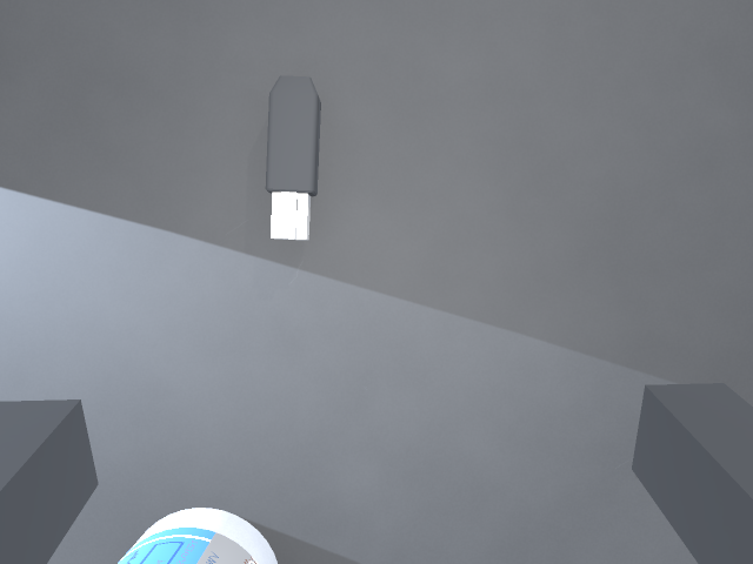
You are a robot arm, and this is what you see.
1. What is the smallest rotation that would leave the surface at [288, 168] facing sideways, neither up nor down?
about 90°
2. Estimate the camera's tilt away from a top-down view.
about 2°
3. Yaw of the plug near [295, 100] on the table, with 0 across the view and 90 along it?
about 87°
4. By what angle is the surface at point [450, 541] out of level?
about 0°
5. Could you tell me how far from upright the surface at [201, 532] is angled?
about 1°
